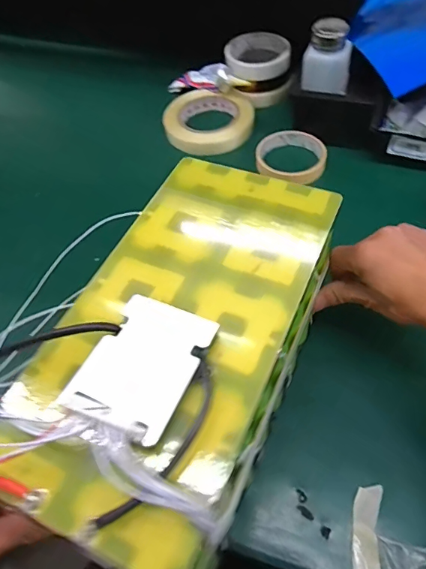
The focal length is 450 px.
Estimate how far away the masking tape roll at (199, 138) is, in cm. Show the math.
Opposite edges: (162, 121), (254, 121)
Physical span ≈ 13.1 cm
Span in the image = 254 − 162 = 92 px
Distance from the camera = focal length × physical span ÷ span in the image = 450 × 13.1 ÷ 92 = 64.1 cm
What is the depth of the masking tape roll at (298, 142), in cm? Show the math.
Opposite edges: (255, 156), (327, 156)
Physical span ≈ 9.3 cm
Span in the image = 327 − 255 = 72 px
Distance from the camera = focal length × physical span ÷ span in the image = 450 × 9.3 ÷ 72 = 58.1 cm
